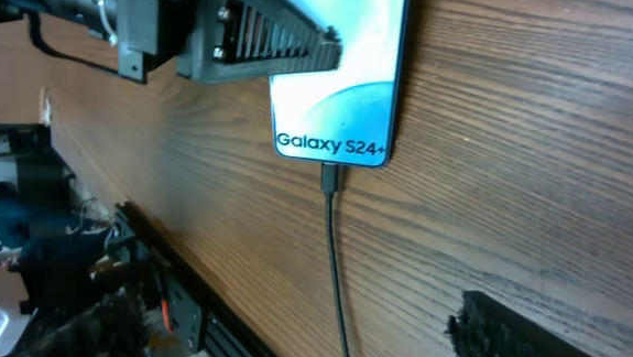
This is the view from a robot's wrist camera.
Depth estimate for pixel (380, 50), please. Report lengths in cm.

~19.7 cm

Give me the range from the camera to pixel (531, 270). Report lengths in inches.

~7.5 in

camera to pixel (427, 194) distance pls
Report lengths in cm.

~22.1 cm

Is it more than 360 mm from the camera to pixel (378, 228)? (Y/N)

N

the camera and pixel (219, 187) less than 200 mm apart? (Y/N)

N

